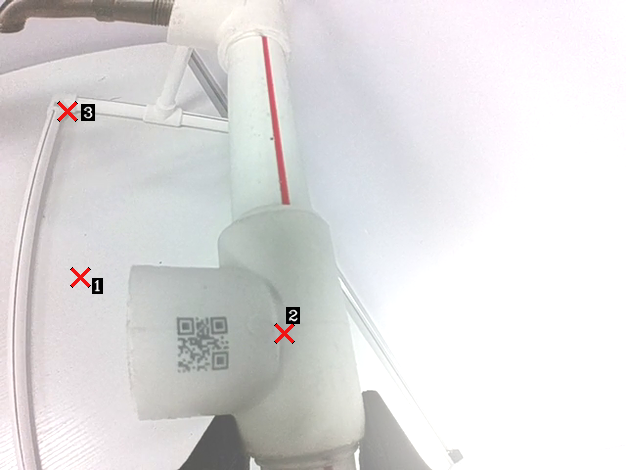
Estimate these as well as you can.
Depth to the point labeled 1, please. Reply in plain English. The distance between the lens and the point labeled 1 is 378 millimetres.
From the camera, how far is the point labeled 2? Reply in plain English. The z-distance from the camera to the point labeled 2 is 70 millimetres.
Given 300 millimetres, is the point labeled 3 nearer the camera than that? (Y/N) N
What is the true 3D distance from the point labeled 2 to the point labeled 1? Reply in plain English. The direct distance between the point labeled 2 and the point labeled 1 works out to 428 millimetres.
